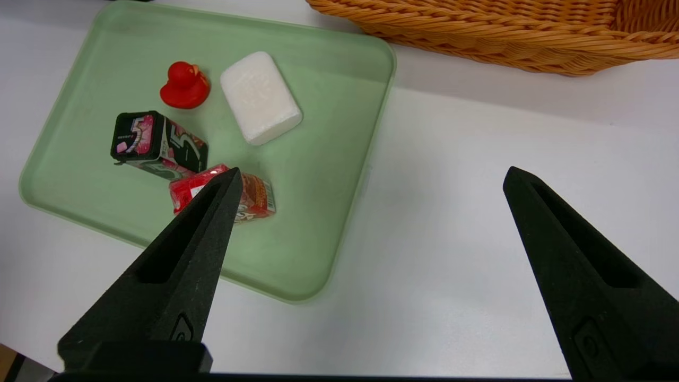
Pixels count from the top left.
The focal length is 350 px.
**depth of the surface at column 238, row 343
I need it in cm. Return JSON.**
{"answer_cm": 31.2}

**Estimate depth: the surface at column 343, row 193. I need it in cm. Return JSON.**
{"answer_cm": 32.5}

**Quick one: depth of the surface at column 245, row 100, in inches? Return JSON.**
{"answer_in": 13.2}

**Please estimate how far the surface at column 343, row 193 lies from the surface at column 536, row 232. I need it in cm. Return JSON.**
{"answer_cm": 23.4}

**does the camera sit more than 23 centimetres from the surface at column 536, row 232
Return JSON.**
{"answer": false}

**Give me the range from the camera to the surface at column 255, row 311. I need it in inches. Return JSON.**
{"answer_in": 12.4}

